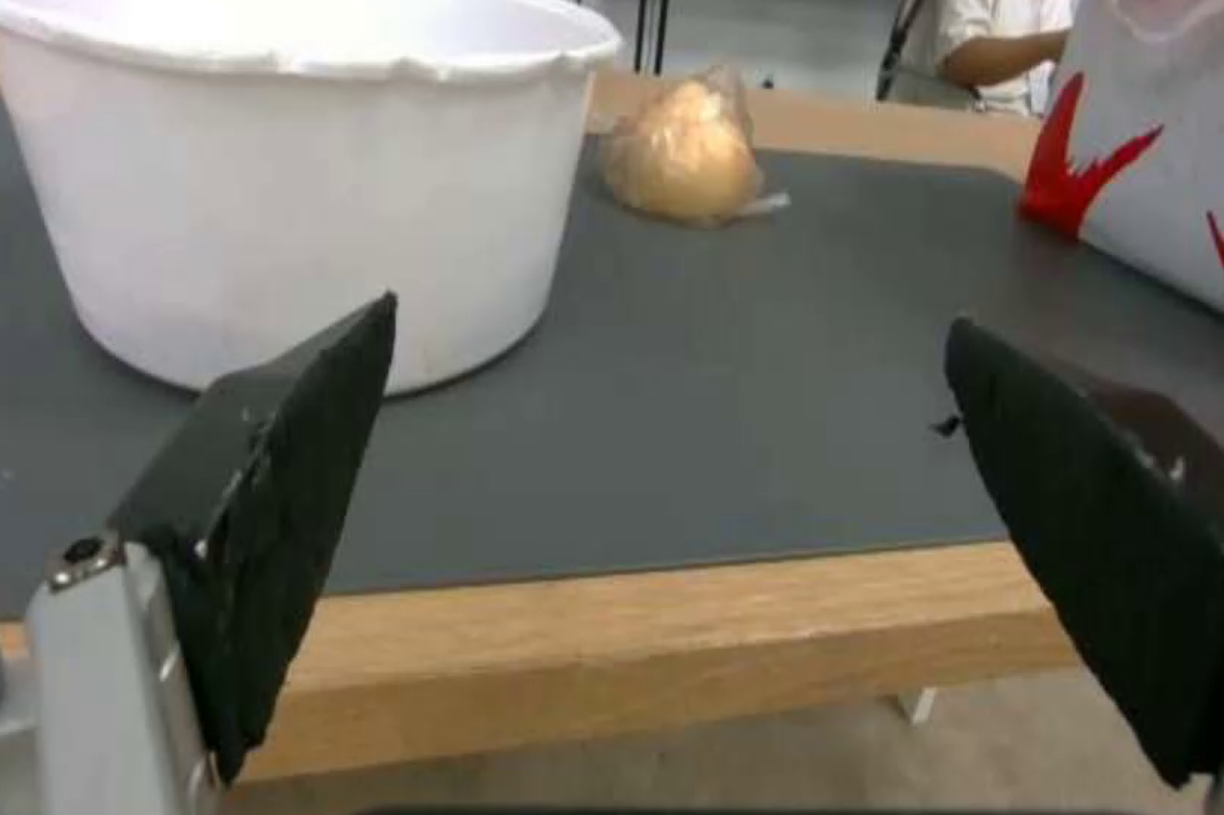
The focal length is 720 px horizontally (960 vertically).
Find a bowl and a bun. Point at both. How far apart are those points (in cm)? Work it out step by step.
Bowl: at (276, 144), depth ≈ 21.8 cm
Bun: at (683, 154), depth ≈ 42.3 cm
Difference in the image plane ≈ 14.8 cm
Depth difference = 42.3 - 21.8 = 20.5 cm
Straight-line distance = √(difference in the image plane² + depth difference²) = √(14.8² + 20.5²) = 25.3 cm
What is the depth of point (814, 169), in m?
0.616
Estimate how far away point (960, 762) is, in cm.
122.3
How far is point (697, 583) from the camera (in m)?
0.238
